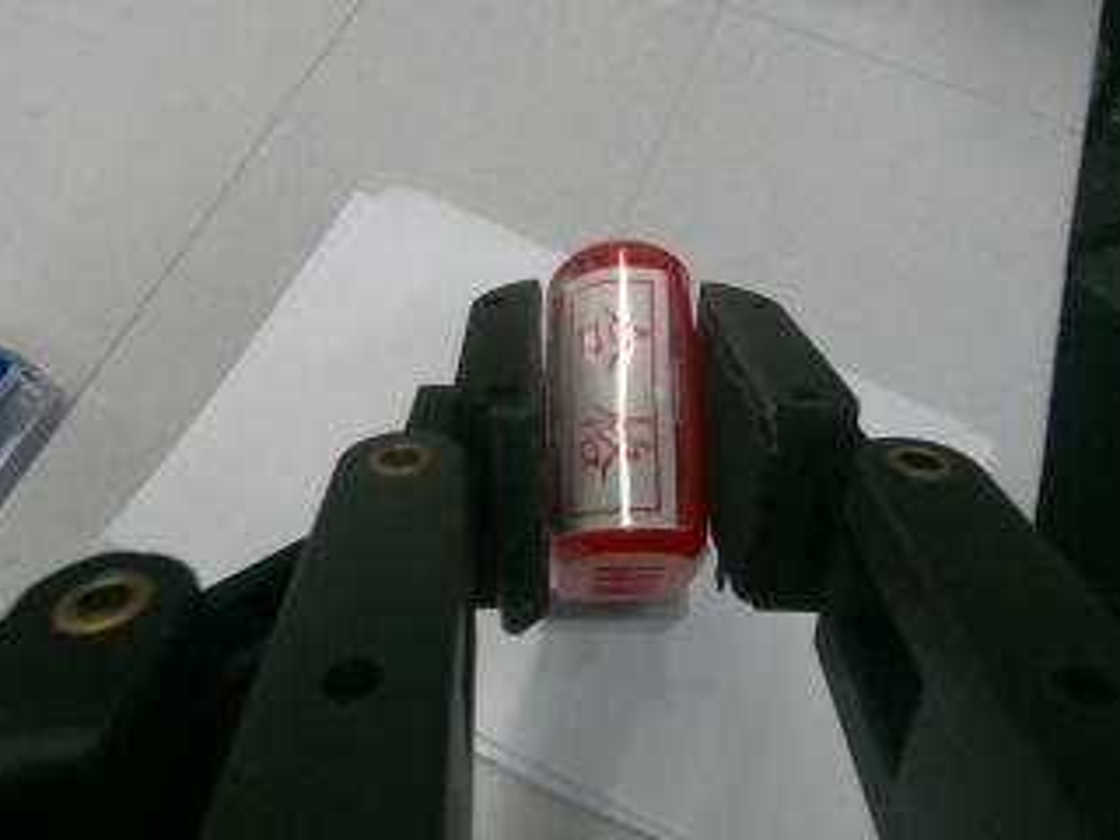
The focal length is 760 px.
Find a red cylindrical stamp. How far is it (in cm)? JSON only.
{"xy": [624, 495], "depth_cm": 9.7}
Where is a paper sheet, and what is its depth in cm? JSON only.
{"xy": [673, 726], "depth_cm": 14.2}
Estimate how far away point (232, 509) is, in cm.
15.2
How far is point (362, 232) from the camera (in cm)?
17.9
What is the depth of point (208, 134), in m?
0.188
